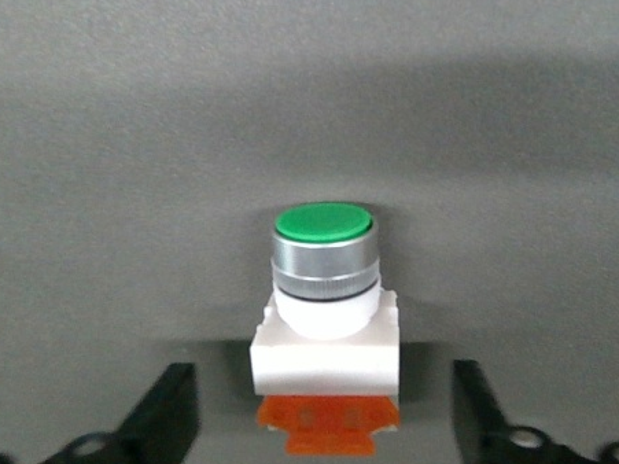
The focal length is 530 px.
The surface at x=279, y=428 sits 14.3 centimetres from the camera.
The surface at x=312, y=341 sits 13.6 centimetres from the camera.
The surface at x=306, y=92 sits 13.8 centimetres from the camera.
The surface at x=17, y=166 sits 15.6 centimetres from the camera.
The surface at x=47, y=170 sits 15.5 centimetres from the camera.
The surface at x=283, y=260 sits 13.5 centimetres from the camera.
